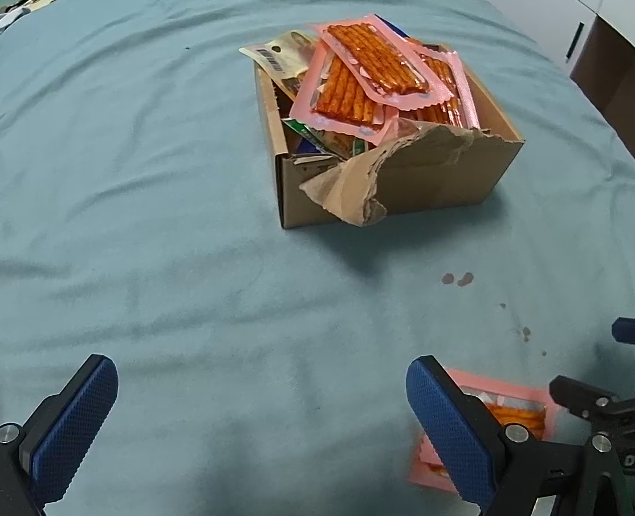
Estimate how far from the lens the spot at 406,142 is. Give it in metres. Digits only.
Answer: 0.165
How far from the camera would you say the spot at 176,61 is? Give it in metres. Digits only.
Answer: 0.342
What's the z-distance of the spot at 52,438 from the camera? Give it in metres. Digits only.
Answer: 0.057
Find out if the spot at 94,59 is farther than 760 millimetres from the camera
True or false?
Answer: False.
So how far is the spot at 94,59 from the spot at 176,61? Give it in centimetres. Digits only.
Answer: 14.0
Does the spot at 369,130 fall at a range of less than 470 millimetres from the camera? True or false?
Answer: True.
